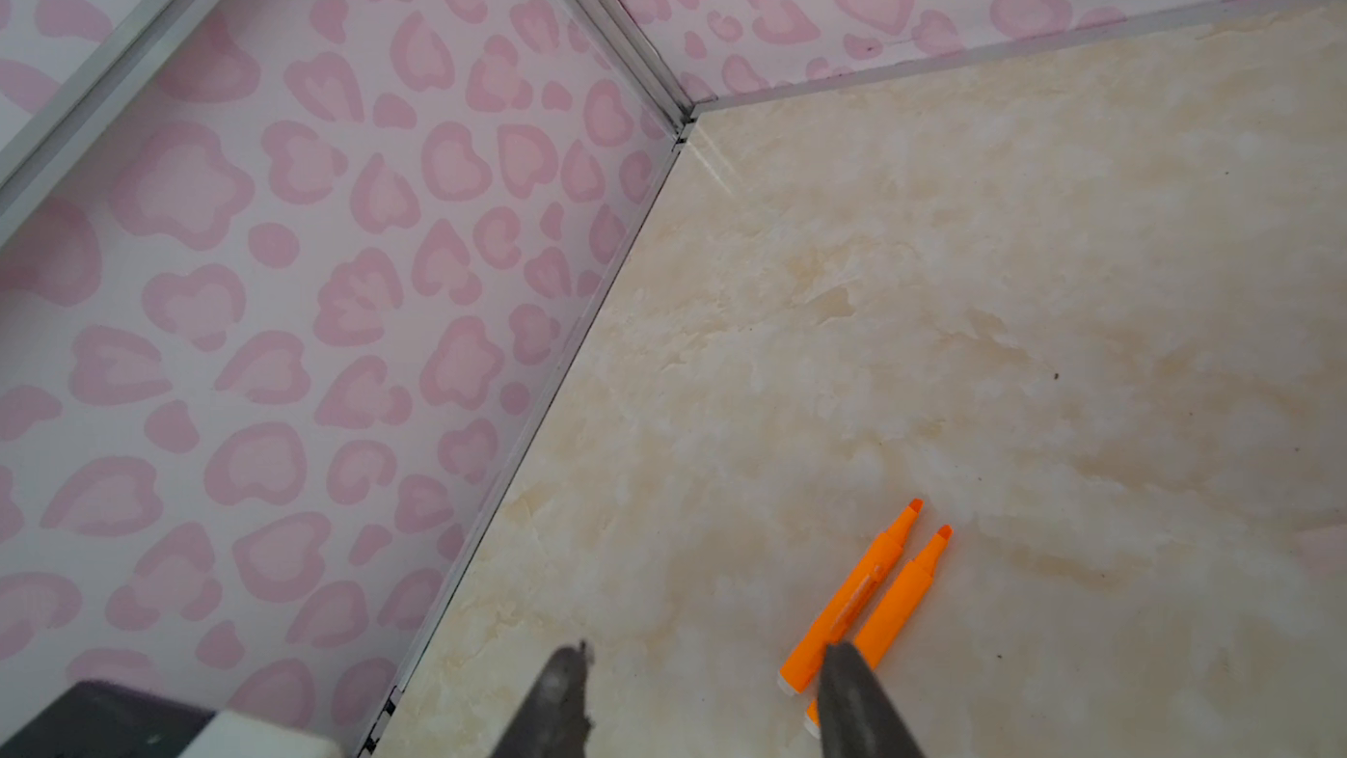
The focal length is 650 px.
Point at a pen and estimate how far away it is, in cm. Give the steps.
Location: (867, 577)
Edges: (784, 689), (922, 502)
Apparent size = √((922 − 784)² + (689 − 502)²) = 232 px
Real size ≈ 12.2 cm
Depth = focal length × real size / apparent size = 650 × 12.2 / 232 = 34.2 cm
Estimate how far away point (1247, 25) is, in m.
0.41
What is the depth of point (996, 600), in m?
0.33
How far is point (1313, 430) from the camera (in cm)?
28.9
